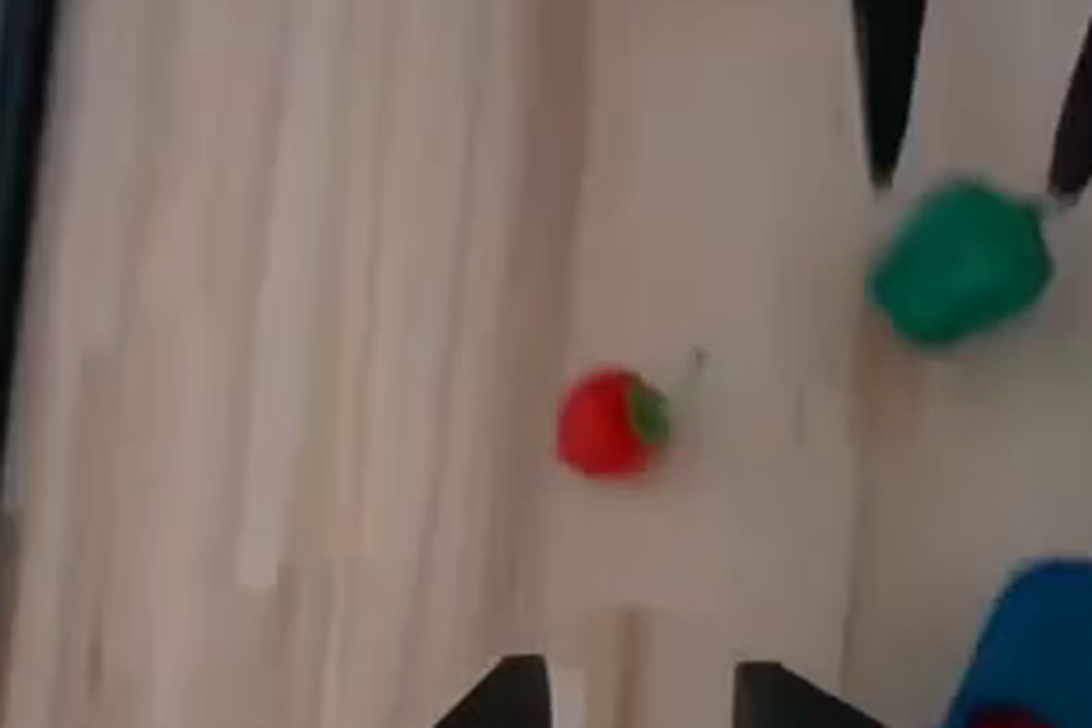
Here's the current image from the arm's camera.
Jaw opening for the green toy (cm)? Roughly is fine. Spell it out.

Five centimetres.

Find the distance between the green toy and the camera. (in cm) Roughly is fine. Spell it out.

Thirty-seven centimetres.

